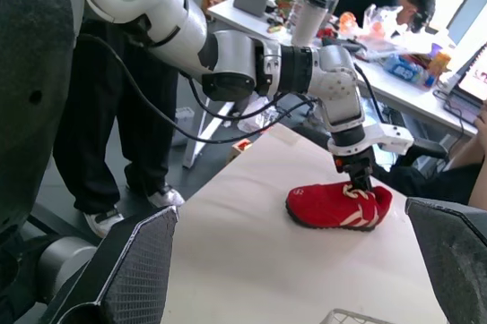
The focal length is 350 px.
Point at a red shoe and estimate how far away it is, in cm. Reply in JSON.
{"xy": [317, 206], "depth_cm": 49.4}
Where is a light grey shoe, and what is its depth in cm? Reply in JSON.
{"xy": [100, 222], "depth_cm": 116.0}
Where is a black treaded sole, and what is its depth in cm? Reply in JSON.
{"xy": [298, 221], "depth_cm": 51.1}
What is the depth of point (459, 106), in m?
1.201
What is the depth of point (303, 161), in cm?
63.4
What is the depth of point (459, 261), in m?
0.076
